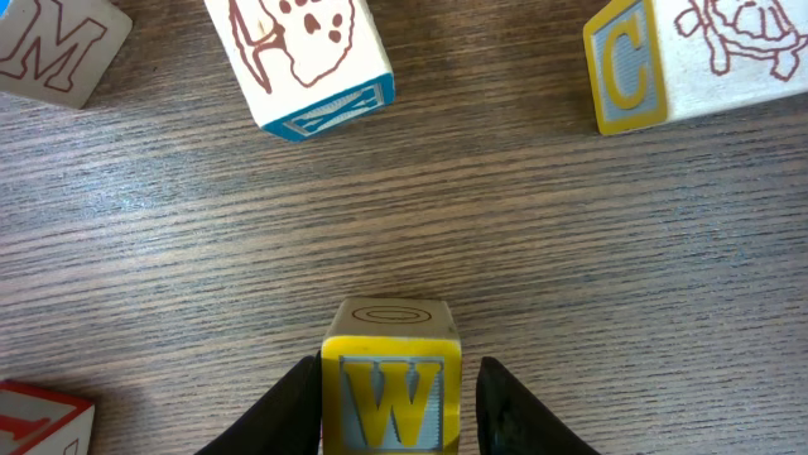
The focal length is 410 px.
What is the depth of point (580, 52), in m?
0.112
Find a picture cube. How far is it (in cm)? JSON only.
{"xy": [303, 57], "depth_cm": 8.4}
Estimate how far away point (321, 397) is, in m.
0.087
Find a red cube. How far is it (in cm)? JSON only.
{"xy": [37, 424], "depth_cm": 10.8}
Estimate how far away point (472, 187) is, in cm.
11.6
